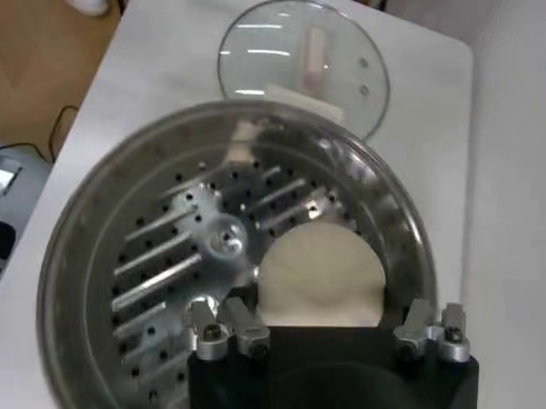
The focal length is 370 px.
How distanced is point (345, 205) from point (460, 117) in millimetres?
387

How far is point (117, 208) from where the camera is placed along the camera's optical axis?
34.1cm

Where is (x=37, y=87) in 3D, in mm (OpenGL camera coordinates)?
(-797, 398, -1299)

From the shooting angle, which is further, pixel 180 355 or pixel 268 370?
pixel 180 355

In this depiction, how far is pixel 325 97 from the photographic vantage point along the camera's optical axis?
583 millimetres

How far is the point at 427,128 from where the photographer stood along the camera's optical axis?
1.975ft

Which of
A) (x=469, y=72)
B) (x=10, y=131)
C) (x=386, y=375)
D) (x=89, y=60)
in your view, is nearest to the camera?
(x=386, y=375)

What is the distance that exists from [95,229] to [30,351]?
0.744 feet

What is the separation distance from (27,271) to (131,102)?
10.18 inches

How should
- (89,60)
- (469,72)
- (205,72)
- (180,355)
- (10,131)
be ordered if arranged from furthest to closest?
(89,60), (10,131), (469,72), (205,72), (180,355)

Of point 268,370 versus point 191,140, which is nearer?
point 268,370

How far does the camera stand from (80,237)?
0.298 m

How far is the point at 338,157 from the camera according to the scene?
0.351m

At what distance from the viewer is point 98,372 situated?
302mm

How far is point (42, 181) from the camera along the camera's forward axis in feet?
3.238

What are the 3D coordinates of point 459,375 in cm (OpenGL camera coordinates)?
(7.3, -6.6, -13.5)

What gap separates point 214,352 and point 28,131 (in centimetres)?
138.7

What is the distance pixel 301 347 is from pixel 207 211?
0.228 metres

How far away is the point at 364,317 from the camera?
215 millimetres

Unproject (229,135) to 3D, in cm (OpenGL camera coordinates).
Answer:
(-4.1, 6.7, -35.6)

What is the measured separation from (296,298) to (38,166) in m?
1.016

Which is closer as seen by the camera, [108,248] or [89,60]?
[108,248]

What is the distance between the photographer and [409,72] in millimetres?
629
